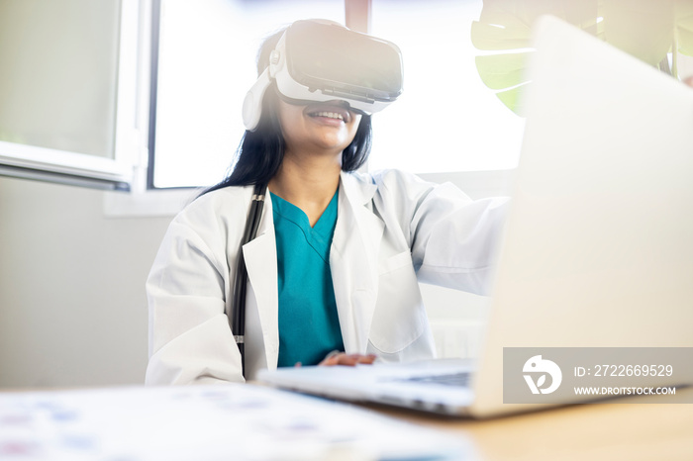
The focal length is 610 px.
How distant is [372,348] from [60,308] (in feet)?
5.04

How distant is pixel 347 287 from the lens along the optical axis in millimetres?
1187

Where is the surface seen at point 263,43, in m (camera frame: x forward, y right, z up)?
(1.41, -0.19, 0.43)

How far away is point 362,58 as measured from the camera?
1115 mm

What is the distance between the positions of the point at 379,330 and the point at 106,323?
1373mm

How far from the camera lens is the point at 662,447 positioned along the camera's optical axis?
1.12 feet

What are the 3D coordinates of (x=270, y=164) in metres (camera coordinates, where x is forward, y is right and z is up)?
(1.33, -0.17, 0.14)

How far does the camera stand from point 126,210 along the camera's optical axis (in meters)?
2.20

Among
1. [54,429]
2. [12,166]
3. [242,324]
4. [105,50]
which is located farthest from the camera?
[105,50]

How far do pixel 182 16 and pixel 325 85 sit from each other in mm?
1585

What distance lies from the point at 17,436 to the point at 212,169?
2124mm

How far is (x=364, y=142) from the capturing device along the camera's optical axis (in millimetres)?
1475

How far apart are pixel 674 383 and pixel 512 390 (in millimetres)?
243

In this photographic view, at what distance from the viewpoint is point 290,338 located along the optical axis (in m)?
1.16

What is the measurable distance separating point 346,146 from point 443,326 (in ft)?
2.15

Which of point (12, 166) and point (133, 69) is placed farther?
point (133, 69)

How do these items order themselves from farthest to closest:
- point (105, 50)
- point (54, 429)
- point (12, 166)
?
1. point (105, 50)
2. point (12, 166)
3. point (54, 429)

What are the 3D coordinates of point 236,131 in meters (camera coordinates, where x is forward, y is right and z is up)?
(2.31, -0.42, 0.38)

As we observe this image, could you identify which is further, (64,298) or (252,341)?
(64,298)

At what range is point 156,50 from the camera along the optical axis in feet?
7.89

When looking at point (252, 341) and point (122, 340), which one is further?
point (122, 340)

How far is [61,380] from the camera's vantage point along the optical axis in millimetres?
2236

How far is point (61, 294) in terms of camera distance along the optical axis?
7.43ft
